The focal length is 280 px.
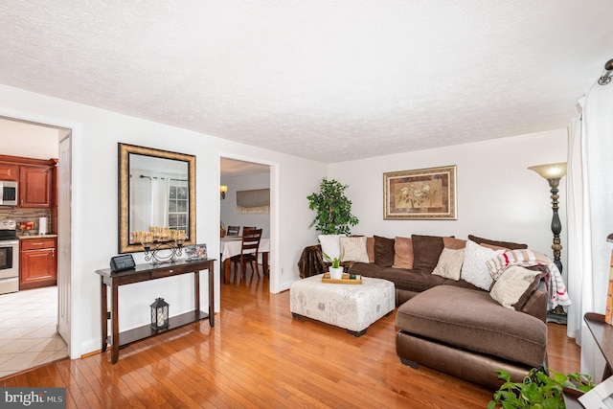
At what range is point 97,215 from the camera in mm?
2672

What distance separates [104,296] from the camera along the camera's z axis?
2.58 m

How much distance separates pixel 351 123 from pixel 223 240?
142 inches

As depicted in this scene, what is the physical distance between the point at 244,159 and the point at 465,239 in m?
3.48

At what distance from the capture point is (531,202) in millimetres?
3707

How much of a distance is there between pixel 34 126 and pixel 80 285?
2.19m

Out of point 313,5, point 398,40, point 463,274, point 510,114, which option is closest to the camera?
point 313,5

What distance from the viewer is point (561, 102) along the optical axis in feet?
8.52

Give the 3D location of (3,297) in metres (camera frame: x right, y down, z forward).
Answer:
(-4.79, 1.47, 4.38)

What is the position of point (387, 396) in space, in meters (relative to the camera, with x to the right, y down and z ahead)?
(0.58, 1.37, 1.98)

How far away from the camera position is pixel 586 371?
2.03 metres

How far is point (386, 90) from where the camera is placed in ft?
7.63

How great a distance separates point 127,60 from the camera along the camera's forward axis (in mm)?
1834

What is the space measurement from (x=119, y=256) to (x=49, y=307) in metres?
2.36

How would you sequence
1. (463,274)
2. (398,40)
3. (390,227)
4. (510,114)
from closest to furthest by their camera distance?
(398,40) → (510,114) → (463,274) → (390,227)

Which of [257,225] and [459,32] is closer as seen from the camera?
[459,32]

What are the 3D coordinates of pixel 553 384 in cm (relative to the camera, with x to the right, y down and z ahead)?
(100, 73, 112)

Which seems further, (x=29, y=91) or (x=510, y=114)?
(x=510, y=114)

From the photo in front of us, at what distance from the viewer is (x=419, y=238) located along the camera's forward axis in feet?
14.0

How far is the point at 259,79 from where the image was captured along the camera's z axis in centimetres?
212

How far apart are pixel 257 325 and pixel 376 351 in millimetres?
1397

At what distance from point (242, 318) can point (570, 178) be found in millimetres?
3890

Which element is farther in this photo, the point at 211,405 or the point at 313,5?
the point at 211,405
